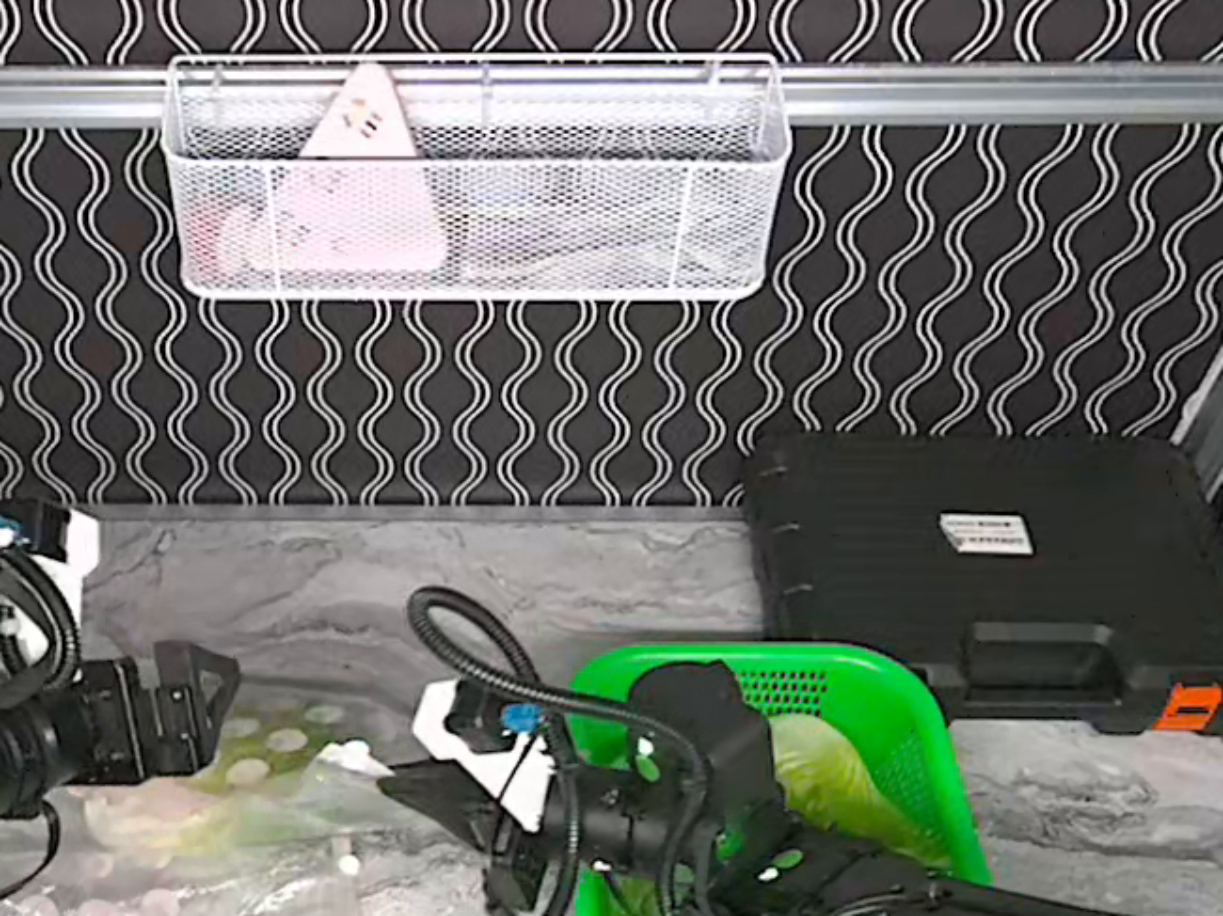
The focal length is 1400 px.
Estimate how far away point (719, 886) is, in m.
0.69
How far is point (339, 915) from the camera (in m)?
0.98
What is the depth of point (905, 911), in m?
0.62
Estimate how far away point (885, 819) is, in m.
0.91
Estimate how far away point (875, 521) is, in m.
1.12
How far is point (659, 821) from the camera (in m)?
0.69
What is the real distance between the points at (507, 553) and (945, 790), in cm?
42.4
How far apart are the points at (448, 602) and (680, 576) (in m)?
0.57
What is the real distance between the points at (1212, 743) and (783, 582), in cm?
35.2
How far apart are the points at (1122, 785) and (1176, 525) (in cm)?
22.6
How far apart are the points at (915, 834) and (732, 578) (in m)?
0.34
